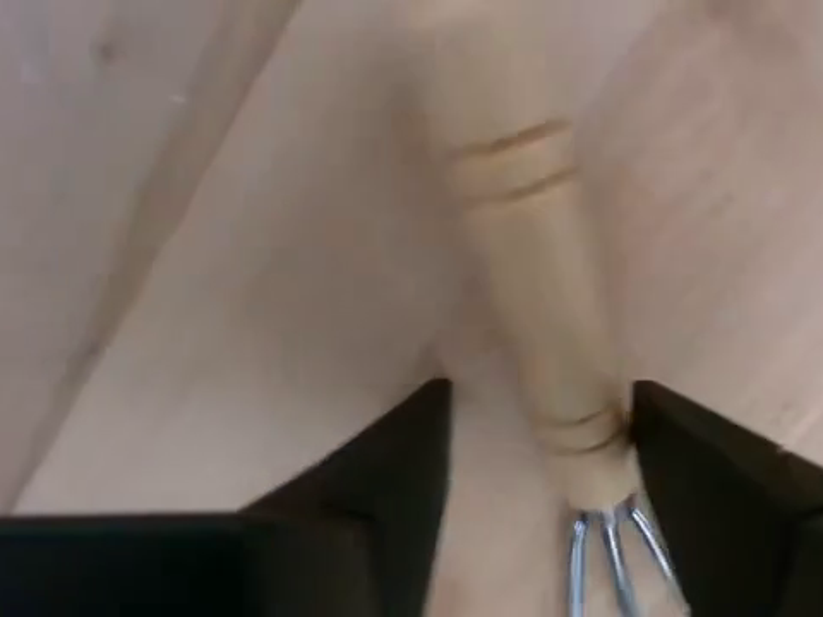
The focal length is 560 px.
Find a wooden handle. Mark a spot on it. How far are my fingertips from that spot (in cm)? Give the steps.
Where the fingertips would meet: pixel (546, 410), depth ≈ 11.0 cm
Wooden handle: pixel (499, 127), depth ≈ 8.5 cm
Ahead = object depth - fingertip depth = 8.5 - 11.0 = -2.5 cm
Right of the fingertips ≈ -0.9 cm
Down from the fingertips ≈ -4.8 cm
Distance = √(ahead² + right² + down²) = √((-2.5)² + (-0.9)² + (-4.8)²) = 5.5 cm
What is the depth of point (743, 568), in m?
0.068
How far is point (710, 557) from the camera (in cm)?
7.6
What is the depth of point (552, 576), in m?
0.141
